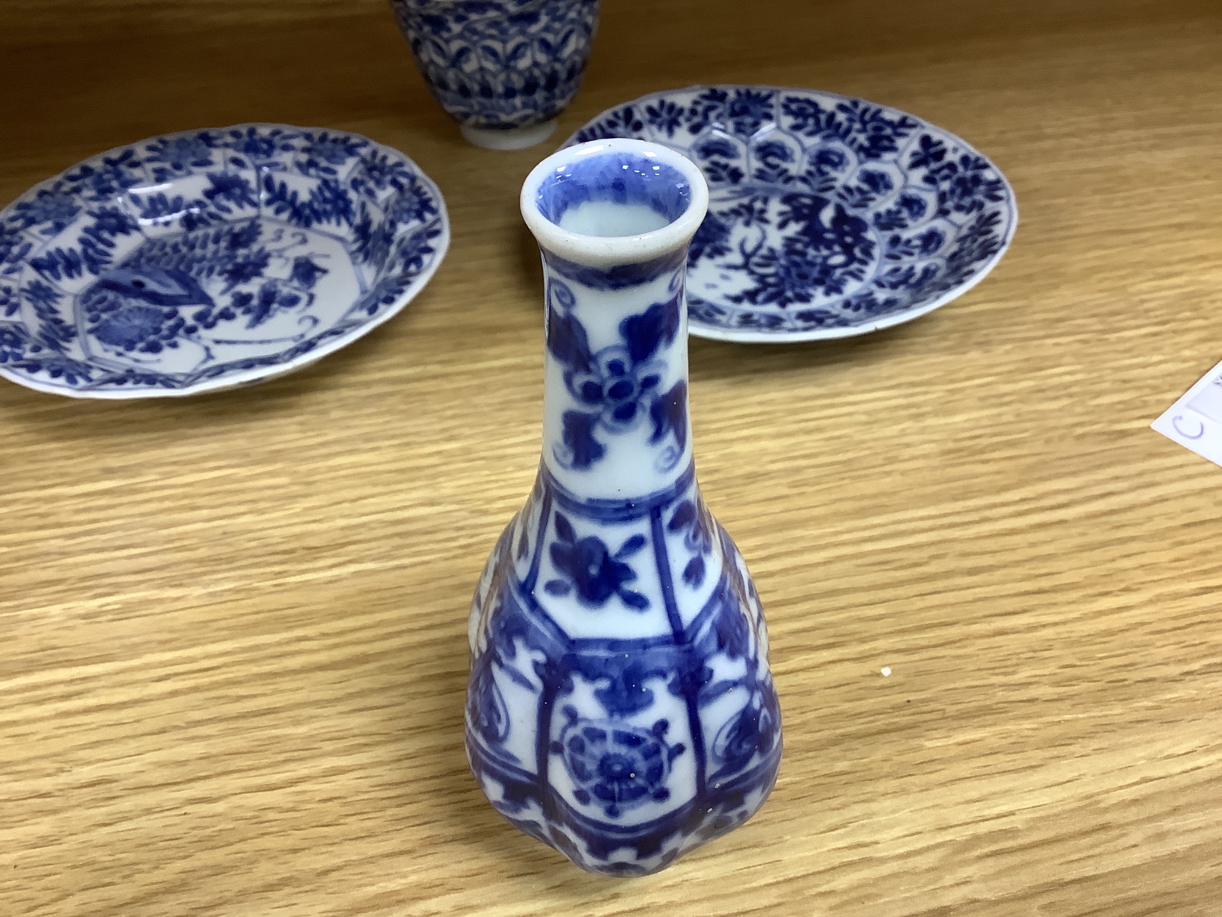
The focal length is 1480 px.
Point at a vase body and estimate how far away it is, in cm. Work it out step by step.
Position in the image: (619, 556)
Edge pixels: (613, 141), (625, 874)
Size in pixels = sqrt((625 - 613)**2 + (874 - 141)**2) = 733 px
Physical size ~ 12.9 cm
Depth = focal length * physical size / size in pixels = 1480 * 12.9 / 733 = 26.0 cm
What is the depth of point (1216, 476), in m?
0.360
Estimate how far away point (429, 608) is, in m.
0.336
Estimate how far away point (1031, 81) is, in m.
0.497
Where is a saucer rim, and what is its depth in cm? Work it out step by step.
Position in the image: (851, 329)
Edge pixels: (572, 135), (979, 282)
Size in pixels = sqrt((979 - 572)**2 + (282 - 135)**2) = 433 px
Physical size ~ 10.7 cm
Depth = focal length * physical size / size in pixels = 1480 * 10.7 / 433 = 36.6 cm
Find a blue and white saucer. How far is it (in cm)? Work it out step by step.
Position in the image: (821, 211)
Edge pixels: (565, 144), (1001, 255)
Size in pixels = sqrt((1001 - 565)**2 + (255 - 144)**2) = 450 px
Physical size ~ 13.0 cm
Depth = focal length * physical size / size in pixels = 1480 * 13.0 / 450 = 42.8 cm
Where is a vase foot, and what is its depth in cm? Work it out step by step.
Position in the image: (508, 136)
Edge pixels: (463, 136), (554, 131)
Size in pixels = sqrt((554 - 463)**2 + (136 - 131)**2) = 91 px
Physical size ~ 2.8 cm
Depth = focal length * physical size / size in pixels = 1480 * 2.8 / 91 = 45.5 cm
